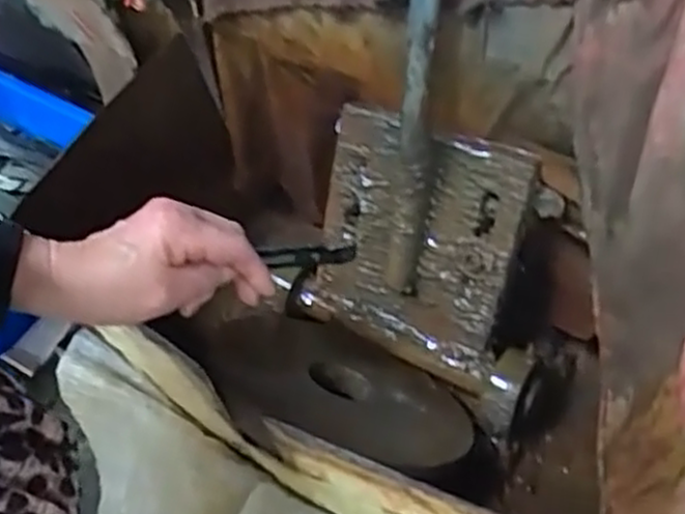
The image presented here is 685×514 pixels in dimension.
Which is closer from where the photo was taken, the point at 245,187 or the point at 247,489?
the point at 247,489

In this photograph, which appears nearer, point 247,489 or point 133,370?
point 247,489

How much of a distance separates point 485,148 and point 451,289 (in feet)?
0.359

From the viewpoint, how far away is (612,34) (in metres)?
0.432

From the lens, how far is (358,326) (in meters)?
0.634

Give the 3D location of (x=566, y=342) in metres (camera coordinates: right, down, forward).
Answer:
(0.177, 0.068, 0.626)

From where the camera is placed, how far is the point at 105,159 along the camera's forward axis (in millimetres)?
740

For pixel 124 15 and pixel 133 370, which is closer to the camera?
pixel 133 370

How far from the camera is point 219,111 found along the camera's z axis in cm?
68.4

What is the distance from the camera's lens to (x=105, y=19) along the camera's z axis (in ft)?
2.120

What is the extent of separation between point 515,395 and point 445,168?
172 millimetres

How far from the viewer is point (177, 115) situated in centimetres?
68.5

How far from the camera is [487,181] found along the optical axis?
1.756ft

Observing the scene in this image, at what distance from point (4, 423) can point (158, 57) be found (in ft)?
1.576

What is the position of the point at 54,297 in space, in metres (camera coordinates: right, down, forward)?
(-0.163, 0.023, 0.436)

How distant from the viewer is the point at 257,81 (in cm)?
63.2

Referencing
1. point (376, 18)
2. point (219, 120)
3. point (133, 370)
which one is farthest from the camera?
point (219, 120)

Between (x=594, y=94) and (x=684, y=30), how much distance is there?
0.187 ft

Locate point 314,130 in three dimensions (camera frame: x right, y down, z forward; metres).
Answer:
(-0.025, -0.112, 0.687)

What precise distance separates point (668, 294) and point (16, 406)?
15.30 inches

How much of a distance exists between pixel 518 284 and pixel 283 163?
0.249m

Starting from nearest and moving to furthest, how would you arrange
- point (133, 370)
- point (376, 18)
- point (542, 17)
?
point (542, 17) → point (376, 18) → point (133, 370)

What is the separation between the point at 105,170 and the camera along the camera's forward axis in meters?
0.745
